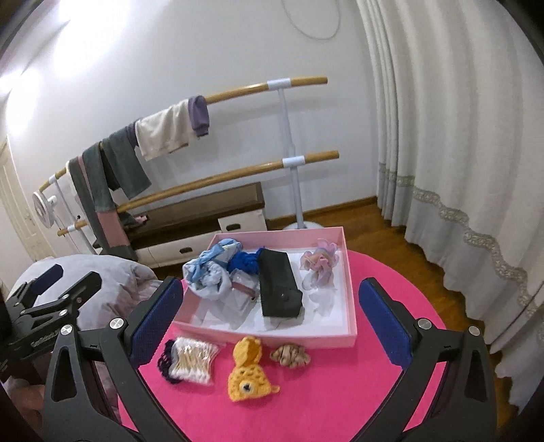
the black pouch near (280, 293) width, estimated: 65 millimetres.
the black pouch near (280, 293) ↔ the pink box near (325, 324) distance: 95 millimetres.
